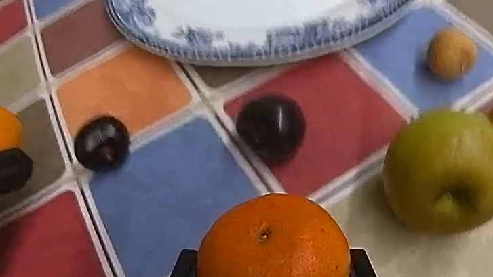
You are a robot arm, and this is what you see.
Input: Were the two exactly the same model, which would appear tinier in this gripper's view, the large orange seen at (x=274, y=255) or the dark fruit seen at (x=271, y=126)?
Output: The dark fruit
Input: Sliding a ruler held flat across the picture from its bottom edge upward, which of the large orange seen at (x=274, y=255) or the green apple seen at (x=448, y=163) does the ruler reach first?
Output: The large orange
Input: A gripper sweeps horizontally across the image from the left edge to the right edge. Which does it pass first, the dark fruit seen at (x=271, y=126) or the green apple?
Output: The dark fruit
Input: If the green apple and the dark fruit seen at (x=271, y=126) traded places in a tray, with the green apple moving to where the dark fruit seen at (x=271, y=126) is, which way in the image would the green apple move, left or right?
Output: Left
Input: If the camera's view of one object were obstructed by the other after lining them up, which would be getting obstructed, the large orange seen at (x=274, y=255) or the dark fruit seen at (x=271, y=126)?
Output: The dark fruit
